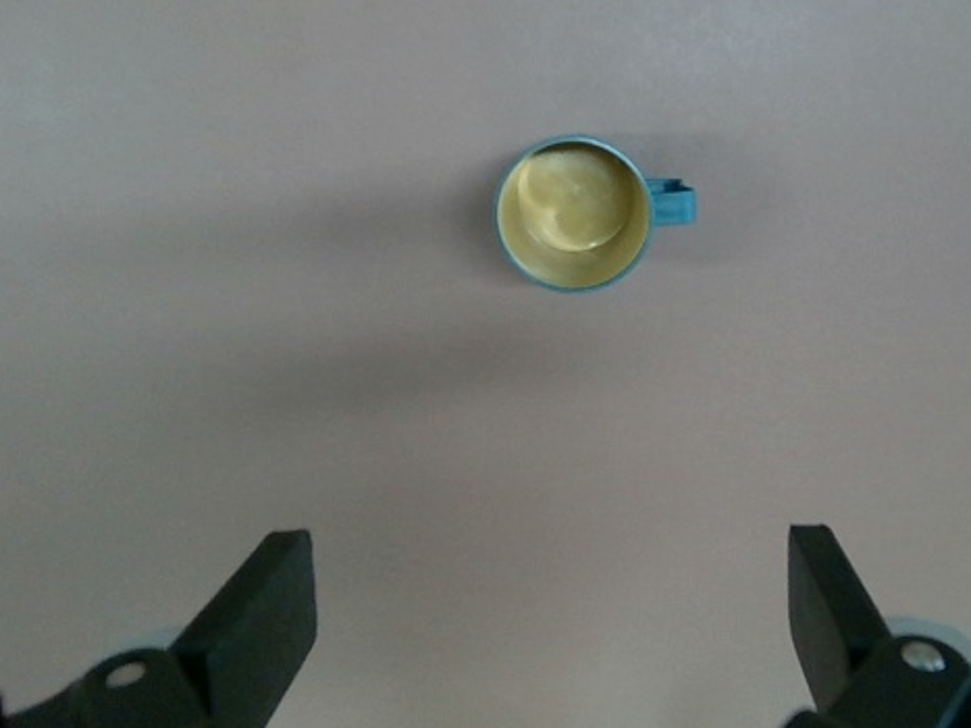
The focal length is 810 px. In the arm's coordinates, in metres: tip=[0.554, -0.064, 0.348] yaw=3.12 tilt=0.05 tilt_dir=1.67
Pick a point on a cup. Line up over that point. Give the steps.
Cup: at (581, 209)
Where the gripper would land: (579, 249)
Error right in the image ≈ 0.001 m
Error up in the image ≈ 0.026 m
Image right, in the arm's axes = (cos(yaw), sin(yaw)) = (cos(3.12), sin(3.12)) = (-1.000, 0.022)
Image up, in the arm's axes = (-sin(yaw), cos(yaw)) = (-0.022, -1.000)
Move = error right * image right + error up * image up = 0.001 * (-1.000, 0.022) + 0.026 * (-0.022, -1.000) = (-0.002, -0.026) m
New position = tip + move = (0.554, -0.064) + (-0.002, -0.026) = (0.552, -0.090) m
Distance to move = sqrt((-0.002)^2 + (-0.026)^2) = 0.026 m
Lined up before the move (within 0.02 m)? 0.026 >= 0.02, so no
